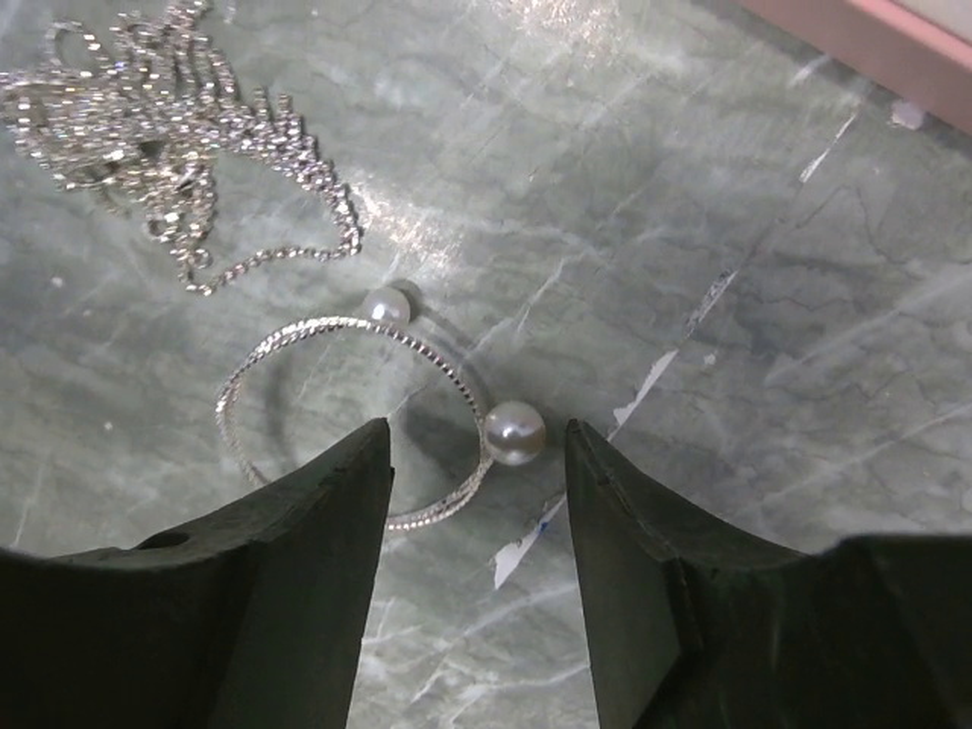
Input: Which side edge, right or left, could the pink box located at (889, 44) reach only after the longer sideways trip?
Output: Left
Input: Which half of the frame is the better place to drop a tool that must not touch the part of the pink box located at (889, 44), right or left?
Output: Left
